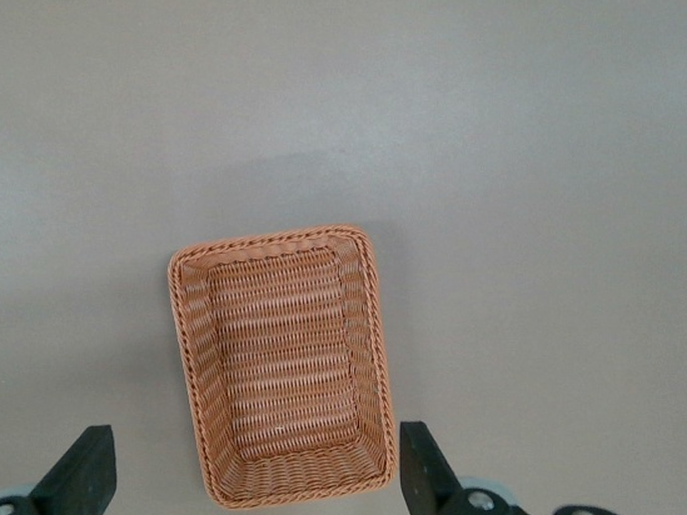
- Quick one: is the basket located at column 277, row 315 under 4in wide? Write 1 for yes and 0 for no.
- 0
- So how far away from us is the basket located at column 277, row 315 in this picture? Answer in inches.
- 24.5in.
